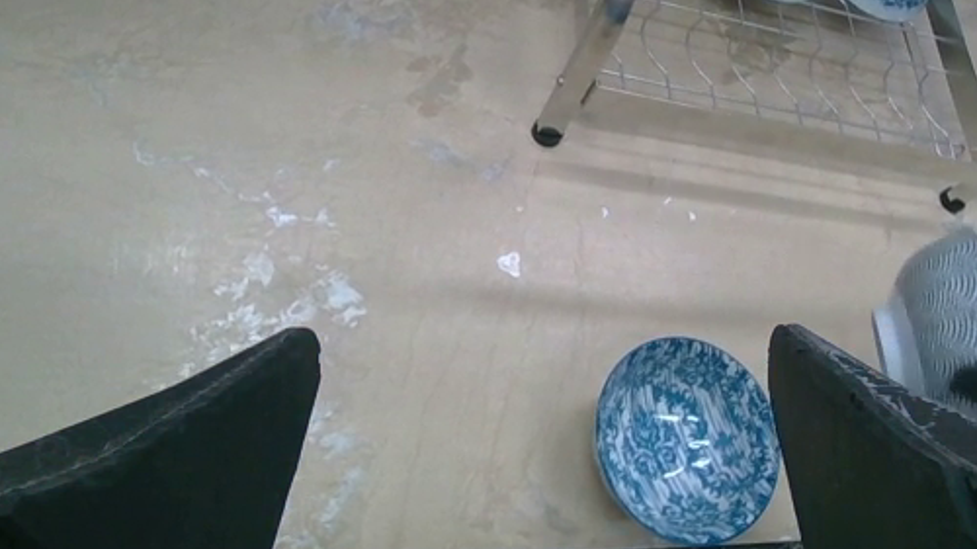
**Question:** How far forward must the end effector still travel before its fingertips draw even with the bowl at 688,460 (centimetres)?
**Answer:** 12.6 centimetres

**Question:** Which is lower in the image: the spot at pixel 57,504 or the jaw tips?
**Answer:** the spot at pixel 57,504

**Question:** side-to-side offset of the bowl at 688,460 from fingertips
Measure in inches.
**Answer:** right by 3.0 inches

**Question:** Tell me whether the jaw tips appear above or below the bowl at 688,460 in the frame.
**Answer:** above

